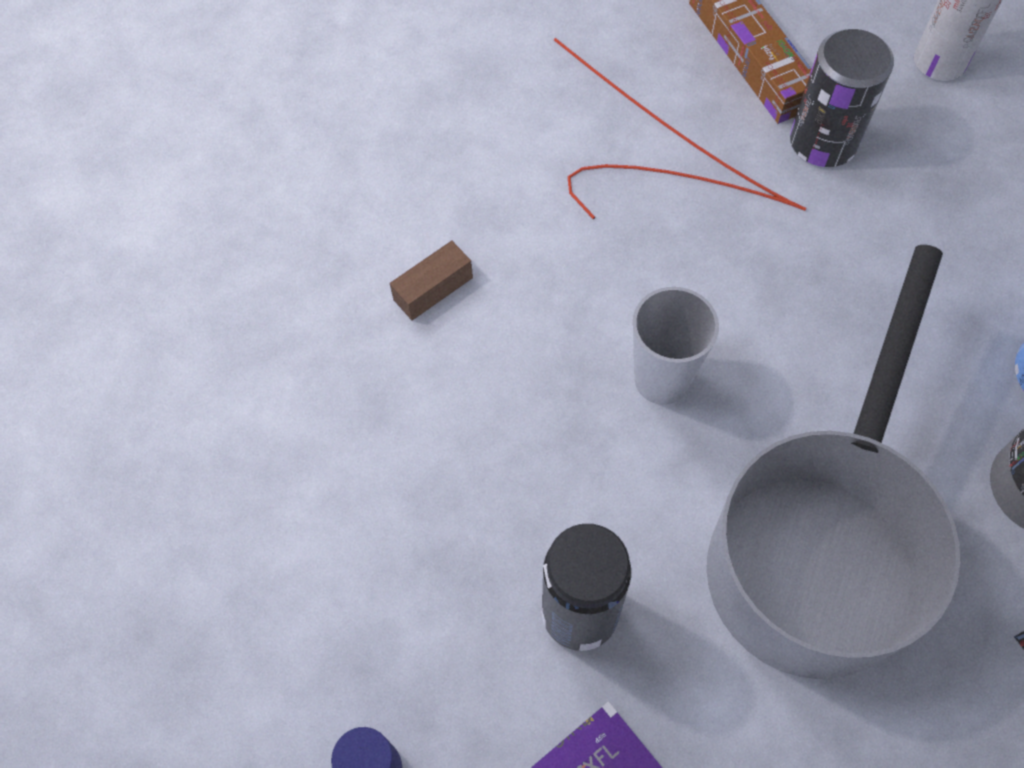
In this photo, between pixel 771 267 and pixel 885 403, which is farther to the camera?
pixel 771 267

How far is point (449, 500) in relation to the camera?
2.935 ft

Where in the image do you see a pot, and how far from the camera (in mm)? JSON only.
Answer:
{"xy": [839, 532], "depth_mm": 873}

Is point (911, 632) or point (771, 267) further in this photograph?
point (771, 267)

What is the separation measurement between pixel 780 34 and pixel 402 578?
0.641m

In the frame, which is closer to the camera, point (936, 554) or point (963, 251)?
point (936, 554)

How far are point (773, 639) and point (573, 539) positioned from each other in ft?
0.558

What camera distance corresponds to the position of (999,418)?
36.13 inches

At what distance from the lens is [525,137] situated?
105.5 cm

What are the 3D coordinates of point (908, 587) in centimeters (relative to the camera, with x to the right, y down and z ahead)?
(31.5, 16.1, 85.2)

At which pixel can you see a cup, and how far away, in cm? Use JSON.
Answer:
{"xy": [673, 336], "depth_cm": 91.6}

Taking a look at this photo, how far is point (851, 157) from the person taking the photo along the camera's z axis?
3.369 ft

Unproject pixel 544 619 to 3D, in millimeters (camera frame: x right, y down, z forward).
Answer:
(25, 181, 825)

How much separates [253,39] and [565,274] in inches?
16.88

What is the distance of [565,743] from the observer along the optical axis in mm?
799

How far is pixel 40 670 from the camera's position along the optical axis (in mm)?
840

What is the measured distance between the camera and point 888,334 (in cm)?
83.6

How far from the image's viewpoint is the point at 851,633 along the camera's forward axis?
837 millimetres

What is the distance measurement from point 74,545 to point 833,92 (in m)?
0.752
